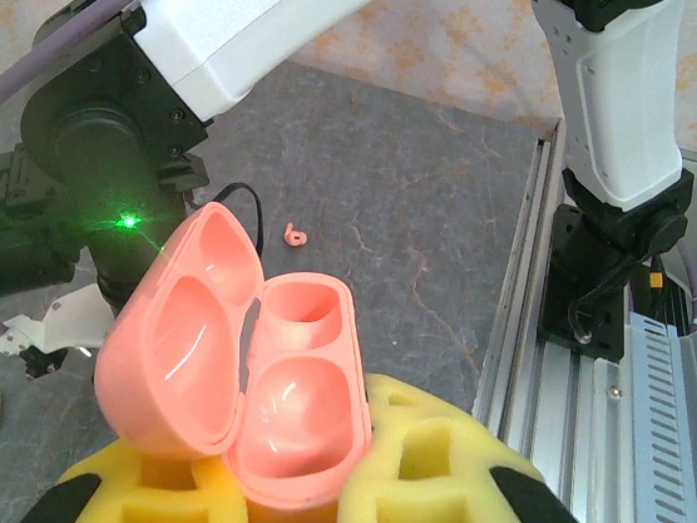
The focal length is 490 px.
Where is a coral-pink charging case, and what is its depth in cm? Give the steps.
Location: (291, 437)
Endpoints: (133, 297), (367, 448)
Apparent span = sqrt((367 - 133)**2 + (448 - 297)**2) = 278 px
Real span ~ 3.8 cm
Depth = focal length * real span / apparent span = 490 * 3.8 / 278 = 6.7 cm
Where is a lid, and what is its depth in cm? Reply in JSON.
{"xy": [168, 395], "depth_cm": 5.8}
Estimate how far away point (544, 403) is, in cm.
39.8
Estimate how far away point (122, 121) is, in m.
0.19
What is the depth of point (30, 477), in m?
0.34
